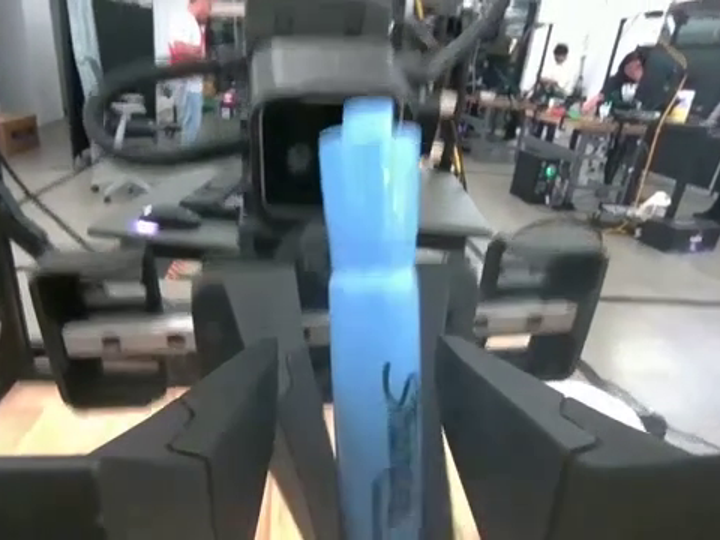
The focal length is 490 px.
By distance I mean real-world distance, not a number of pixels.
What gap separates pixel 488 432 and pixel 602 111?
17.901ft

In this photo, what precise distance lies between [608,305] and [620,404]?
2927 millimetres

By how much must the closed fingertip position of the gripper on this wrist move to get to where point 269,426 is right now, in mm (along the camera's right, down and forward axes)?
(-17, 9, -23)

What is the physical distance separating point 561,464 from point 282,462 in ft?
0.218

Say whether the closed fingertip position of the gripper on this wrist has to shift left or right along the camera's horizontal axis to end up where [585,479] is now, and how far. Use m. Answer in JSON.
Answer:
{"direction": "right", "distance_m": 0.027}

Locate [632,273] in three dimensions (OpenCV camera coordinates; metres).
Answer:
(1.879, 0.027, 3.546)

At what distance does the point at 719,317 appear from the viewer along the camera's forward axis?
304.6 centimetres

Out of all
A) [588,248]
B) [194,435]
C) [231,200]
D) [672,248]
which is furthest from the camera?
[672,248]

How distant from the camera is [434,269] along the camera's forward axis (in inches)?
5.60

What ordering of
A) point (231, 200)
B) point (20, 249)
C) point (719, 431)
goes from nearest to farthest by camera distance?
point (20, 249) → point (231, 200) → point (719, 431)

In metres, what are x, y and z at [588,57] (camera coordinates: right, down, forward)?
(2.264, -2.118, 5.058)

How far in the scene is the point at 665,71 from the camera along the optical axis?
425.5 centimetres

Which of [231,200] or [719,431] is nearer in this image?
[231,200]

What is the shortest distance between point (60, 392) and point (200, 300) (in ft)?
0.204

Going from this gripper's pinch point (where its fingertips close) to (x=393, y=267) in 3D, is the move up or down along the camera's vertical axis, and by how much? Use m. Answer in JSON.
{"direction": "up", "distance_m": 0.020}

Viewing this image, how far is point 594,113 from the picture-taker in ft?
15.995

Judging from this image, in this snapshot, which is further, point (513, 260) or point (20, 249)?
point (20, 249)

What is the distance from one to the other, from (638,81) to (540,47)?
124.4 cm

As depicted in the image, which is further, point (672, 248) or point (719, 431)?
point (672, 248)

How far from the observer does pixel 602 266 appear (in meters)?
0.168

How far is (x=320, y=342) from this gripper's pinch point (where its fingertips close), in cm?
5.1

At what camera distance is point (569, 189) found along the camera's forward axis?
4862 millimetres

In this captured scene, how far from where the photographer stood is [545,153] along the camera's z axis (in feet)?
16.055

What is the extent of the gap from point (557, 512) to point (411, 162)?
0.178 ft

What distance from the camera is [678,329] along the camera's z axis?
2852mm

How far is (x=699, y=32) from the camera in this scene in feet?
13.942

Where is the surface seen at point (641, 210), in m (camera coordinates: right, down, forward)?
(2.349, -0.498, 4.300)
